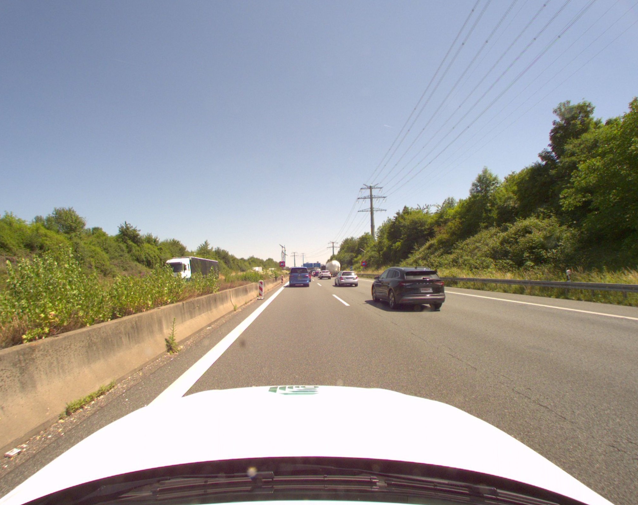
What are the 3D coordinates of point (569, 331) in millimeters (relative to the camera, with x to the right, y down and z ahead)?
(5770, 1830, 7723)

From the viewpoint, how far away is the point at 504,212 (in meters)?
37.2

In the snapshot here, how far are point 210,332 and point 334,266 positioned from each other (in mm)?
64366

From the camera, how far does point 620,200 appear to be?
21592 mm

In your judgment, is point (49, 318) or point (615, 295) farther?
point (615, 295)

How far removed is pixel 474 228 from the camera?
4109 cm

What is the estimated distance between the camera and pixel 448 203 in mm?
58037

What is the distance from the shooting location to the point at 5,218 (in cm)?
2905

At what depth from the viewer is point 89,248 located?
36.6 meters

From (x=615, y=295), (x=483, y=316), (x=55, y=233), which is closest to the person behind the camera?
(x=483, y=316)

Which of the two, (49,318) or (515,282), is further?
(515,282)

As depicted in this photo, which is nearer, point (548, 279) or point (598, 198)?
point (548, 279)

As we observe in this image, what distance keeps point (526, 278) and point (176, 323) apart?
20.6 m

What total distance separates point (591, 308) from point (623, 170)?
11602 mm

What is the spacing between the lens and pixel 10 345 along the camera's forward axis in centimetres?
281

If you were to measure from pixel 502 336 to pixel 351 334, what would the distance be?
10.5 ft

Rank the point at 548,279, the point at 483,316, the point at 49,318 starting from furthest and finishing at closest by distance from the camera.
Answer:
the point at 548,279 > the point at 483,316 > the point at 49,318

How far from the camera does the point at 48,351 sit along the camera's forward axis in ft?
9.84

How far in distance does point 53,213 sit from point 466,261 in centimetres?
5215

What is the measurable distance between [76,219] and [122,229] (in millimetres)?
9806

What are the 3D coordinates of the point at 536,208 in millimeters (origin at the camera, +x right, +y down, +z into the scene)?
(20381, -4046, 31842)

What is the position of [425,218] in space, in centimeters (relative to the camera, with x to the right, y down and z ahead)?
(1777, -557, 5502)

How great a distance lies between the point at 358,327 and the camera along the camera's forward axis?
8130mm
